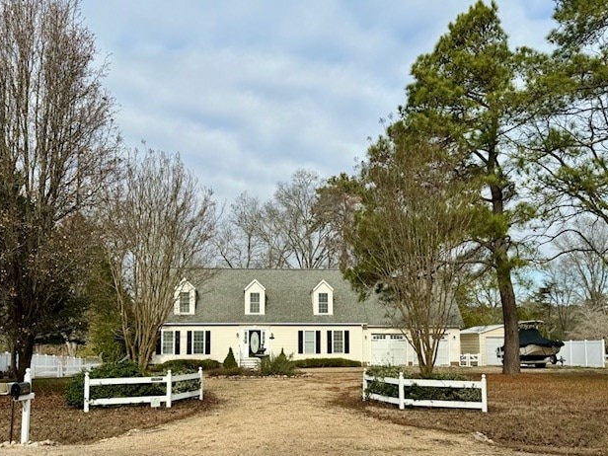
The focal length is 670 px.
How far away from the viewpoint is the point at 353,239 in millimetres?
19074

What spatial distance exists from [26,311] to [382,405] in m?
9.69

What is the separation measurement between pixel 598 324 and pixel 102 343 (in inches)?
1312

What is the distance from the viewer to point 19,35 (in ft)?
58.3

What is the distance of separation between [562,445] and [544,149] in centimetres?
1288

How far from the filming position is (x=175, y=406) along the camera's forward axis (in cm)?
1509

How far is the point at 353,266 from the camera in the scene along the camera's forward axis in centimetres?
2384

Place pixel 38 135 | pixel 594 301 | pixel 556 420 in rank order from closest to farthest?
pixel 556 420 → pixel 38 135 → pixel 594 301

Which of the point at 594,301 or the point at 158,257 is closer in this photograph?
the point at 158,257

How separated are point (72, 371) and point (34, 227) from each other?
14.7 m

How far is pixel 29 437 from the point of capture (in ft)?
35.4

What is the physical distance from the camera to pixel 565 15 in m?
20.1

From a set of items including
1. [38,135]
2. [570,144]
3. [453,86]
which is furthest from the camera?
[453,86]

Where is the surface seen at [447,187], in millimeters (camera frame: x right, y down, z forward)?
(3762, -1073, 17551)

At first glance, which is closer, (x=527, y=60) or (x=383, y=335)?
(x=527, y=60)

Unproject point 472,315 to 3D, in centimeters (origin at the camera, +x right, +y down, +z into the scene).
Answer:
(1194, 620, 4753)

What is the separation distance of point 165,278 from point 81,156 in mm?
4046

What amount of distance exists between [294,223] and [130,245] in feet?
107

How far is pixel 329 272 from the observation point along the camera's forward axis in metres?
40.6

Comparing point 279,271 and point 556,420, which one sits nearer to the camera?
point 556,420

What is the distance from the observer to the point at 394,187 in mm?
17399

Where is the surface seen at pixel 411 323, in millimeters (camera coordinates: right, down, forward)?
(2616, 2326, 16367)

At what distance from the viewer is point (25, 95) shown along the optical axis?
17553mm
